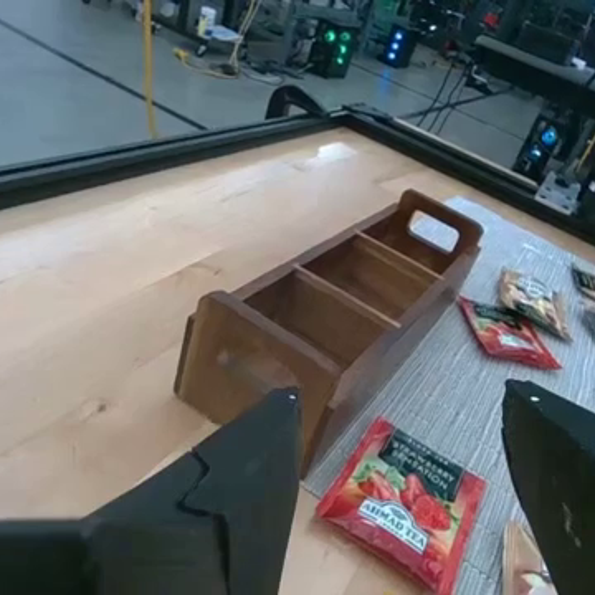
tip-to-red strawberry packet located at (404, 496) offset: Right: 1.5 centimetres / down: 11.4 centimetres / forward: 10.7 centimetres
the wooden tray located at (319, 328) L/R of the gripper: Left
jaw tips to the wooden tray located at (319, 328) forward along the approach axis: 18.5 centimetres
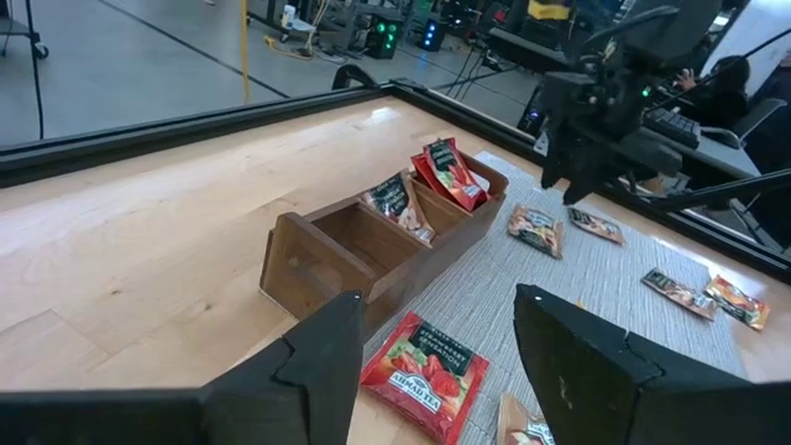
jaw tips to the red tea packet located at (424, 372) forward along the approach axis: 10.8 centimetres
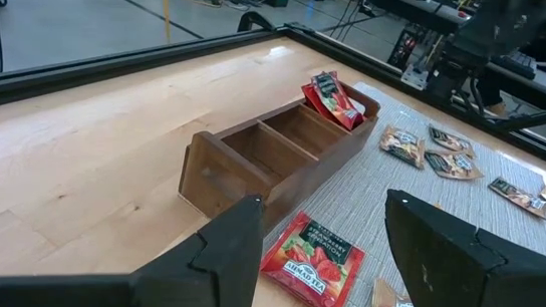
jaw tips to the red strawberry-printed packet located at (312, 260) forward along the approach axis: 10.7 centimetres
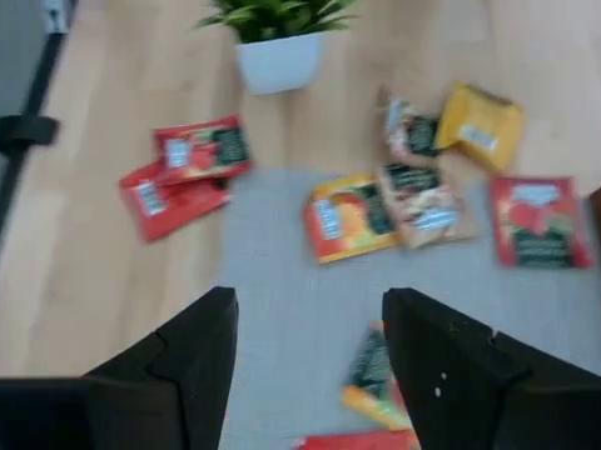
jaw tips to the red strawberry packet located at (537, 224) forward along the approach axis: 19.4 centimetres
